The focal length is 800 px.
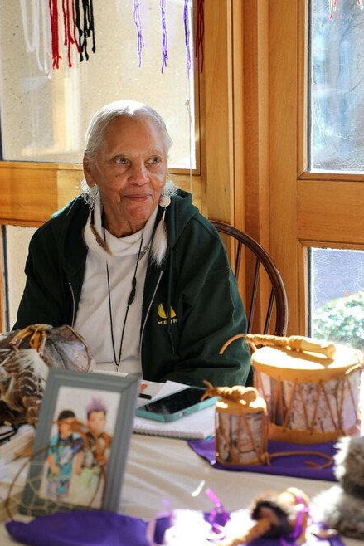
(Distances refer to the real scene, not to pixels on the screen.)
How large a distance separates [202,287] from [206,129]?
0.66 metres

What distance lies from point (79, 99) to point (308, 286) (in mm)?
1042

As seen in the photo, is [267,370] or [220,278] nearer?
[267,370]

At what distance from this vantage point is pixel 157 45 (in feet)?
8.49

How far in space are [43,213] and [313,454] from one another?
191 cm

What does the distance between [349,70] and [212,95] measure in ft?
1.36

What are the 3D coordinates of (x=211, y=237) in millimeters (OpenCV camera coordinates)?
(78, -92, 2080)

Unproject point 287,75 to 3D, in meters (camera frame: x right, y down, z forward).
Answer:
(0.32, -0.60, 2.42)

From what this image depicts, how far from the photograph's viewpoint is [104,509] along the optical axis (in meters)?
1.10

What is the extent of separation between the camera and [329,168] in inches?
94.8

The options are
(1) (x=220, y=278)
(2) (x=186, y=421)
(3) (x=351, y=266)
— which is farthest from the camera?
(3) (x=351, y=266)

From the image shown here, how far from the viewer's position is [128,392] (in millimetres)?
1106

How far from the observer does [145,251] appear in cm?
207

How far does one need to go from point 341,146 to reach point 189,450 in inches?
52.1

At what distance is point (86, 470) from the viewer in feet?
3.64

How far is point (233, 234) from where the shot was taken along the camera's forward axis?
241 centimetres

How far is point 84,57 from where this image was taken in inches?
108

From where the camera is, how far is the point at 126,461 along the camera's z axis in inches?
43.4

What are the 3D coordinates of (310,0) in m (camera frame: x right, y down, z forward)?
(0.38, -0.81, 2.34)

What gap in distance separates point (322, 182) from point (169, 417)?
1190 millimetres

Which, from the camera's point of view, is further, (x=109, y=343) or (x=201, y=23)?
(x=201, y=23)

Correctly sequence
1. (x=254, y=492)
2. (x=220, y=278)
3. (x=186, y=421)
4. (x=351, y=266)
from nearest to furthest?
(x=254, y=492), (x=186, y=421), (x=220, y=278), (x=351, y=266)

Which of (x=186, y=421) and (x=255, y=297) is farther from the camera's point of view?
(x=255, y=297)
